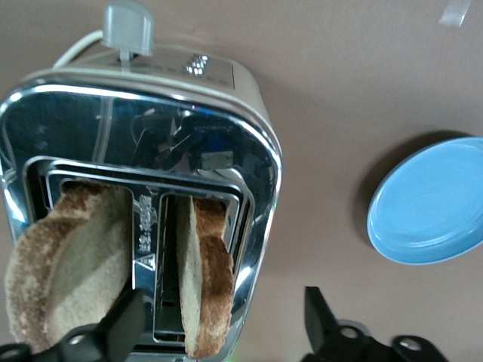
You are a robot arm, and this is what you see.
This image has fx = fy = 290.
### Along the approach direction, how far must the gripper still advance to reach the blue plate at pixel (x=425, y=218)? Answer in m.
0.242

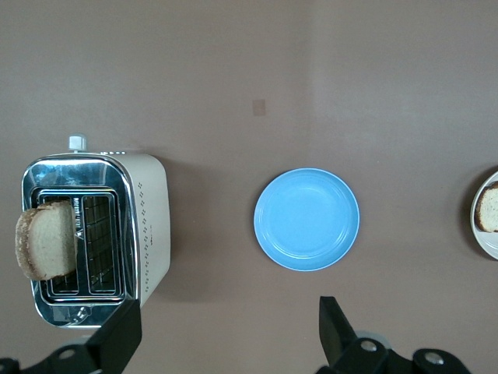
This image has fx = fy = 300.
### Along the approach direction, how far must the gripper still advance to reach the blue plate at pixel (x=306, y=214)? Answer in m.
0.415

